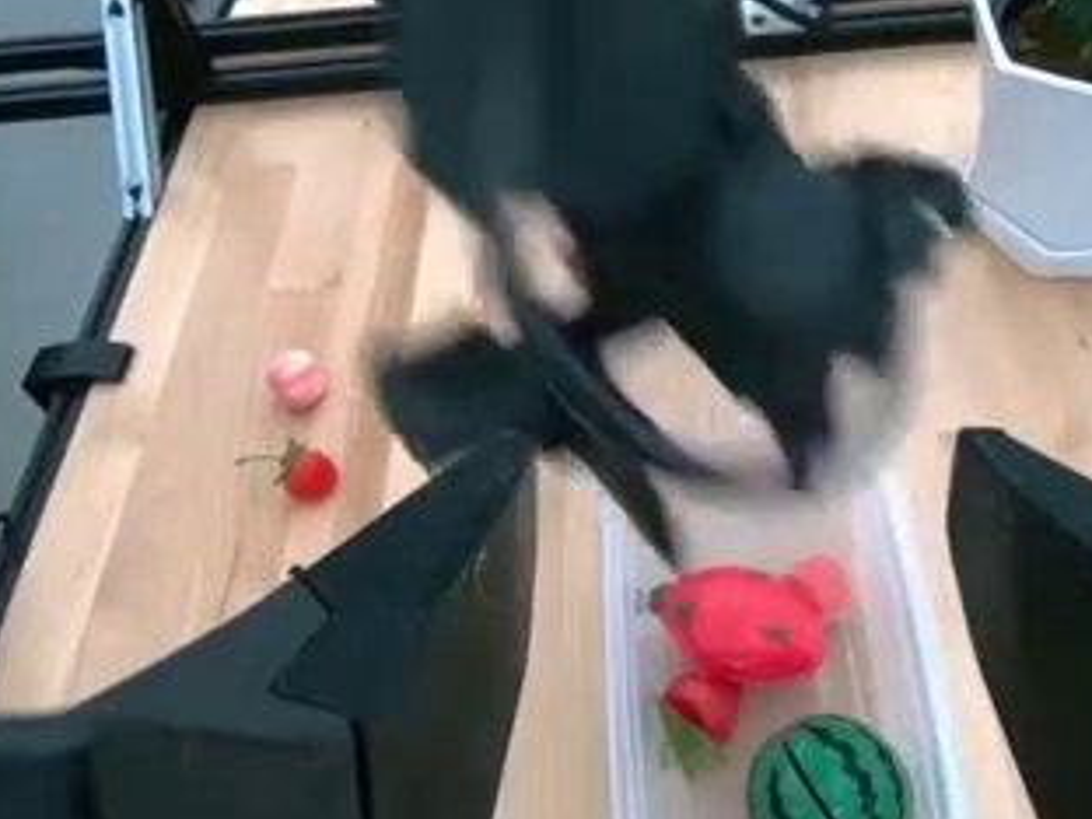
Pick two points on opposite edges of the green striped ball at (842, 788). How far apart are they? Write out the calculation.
Physical size ≈ 5.9 cm
Endpoints: (749, 796), (909, 783)
Size in the image = √((909 - 749)² + (796 - 783)²) = 161 px
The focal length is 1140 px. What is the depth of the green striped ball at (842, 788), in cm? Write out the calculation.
Depth = focal length · physical size / size in the image = 1140 · 5.9 / 161 = 41.8 cm
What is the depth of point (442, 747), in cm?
7.3
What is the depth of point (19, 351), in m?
1.781
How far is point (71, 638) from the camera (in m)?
0.543
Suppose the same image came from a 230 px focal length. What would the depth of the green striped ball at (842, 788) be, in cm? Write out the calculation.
Depth = focal length · physical size / size in the image = 230 · 5.9 / 161 = 8.4 cm
